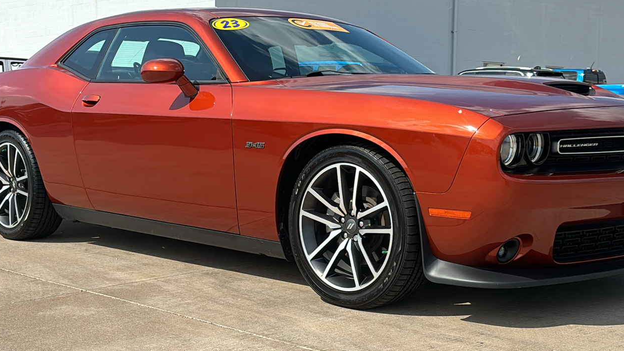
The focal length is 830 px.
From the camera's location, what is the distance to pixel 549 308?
3.68 meters

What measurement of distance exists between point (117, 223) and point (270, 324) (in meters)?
1.77

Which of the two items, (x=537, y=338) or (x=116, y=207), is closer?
(x=537, y=338)

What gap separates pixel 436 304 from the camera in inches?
149

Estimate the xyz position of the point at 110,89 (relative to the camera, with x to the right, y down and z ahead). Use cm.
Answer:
(-115, -49, 473)

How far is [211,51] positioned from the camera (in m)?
4.33

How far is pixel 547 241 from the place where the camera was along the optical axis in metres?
3.34

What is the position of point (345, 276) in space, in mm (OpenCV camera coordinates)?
(154, 459, 3747)

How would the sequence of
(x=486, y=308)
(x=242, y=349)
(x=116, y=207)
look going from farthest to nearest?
(x=116, y=207) → (x=486, y=308) → (x=242, y=349)

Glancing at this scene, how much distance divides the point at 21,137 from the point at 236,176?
199 centimetres

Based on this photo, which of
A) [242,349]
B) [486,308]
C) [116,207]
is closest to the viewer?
[242,349]

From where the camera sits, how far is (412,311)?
144 inches

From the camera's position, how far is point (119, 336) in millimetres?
3286

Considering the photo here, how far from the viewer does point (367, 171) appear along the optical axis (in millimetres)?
3536

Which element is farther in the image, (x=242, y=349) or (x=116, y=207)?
(x=116, y=207)

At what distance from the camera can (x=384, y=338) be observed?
10.6 feet

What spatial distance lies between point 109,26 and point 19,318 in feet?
7.11

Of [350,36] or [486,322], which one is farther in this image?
[350,36]

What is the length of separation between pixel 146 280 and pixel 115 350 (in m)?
1.20

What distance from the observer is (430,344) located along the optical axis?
3158mm

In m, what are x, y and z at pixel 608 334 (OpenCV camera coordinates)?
(1.19, 0.64, 3.28)

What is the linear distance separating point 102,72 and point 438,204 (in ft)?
8.12

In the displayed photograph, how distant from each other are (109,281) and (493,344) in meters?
2.07
